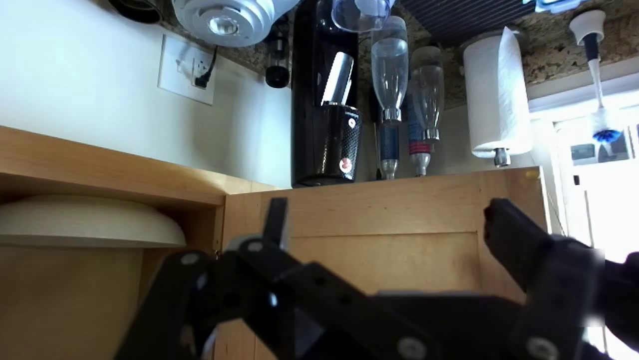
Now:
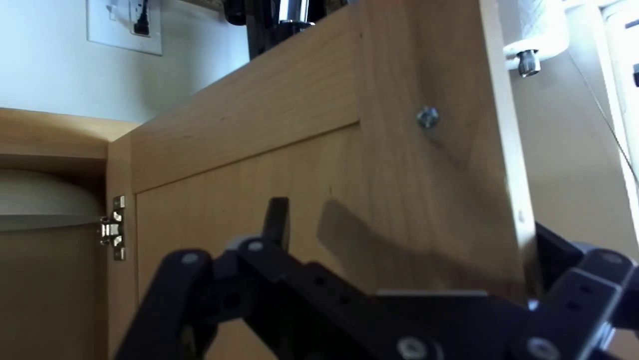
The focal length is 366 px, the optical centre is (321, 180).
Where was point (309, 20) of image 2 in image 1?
[348, 104]
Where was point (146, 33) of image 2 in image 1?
[203, 86]
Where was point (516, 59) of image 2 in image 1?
[492, 152]
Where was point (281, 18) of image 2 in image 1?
[326, 98]
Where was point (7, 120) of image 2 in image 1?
[169, 172]
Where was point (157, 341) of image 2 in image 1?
on the gripper
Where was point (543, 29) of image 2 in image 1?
[515, 135]
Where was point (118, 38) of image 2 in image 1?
[181, 88]
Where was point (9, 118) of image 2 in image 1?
[170, 170]
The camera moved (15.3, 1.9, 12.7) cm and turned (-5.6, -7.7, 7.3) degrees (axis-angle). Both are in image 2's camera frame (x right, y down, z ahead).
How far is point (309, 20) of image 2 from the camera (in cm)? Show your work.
Match in image 1: (348, 104)
Lens distortion: small
Corrected for the turn = (348, 104) rotated by (5.6, 7.7, -7.3) degrees = (387, 58)
Shift in x = 387 - 309 = 78 px
Pixels from centre = 387 - 321 = 66 px
Depth = (focal length * move right - pixels from centre * move ahead) / shift = (366 * 15.3 - 66 * 12.7) / 78 = (5599.8 - 838.2) / 78 = 4761.6 / 78 = 61.0 cm
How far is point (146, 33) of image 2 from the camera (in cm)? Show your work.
Match in image 1: (203, 86)
Lens distortion: small
Corrected for the turn = (203, 86) rotated by (5.6, 7.7, -7.3) degrees = (240, 64)
Shift in x = 240 - 146 = 94 px
Pixels from centre = 240 - 321 = -81 px
Depth = (focal length * move right - pixels from centre * move ahead) / shift = (366 * 15.3 - (-81) * 12.7) / 94 = (5599.8 - (-1028.7)) / 94 = 6628.5 / 94 = 70.5 cm
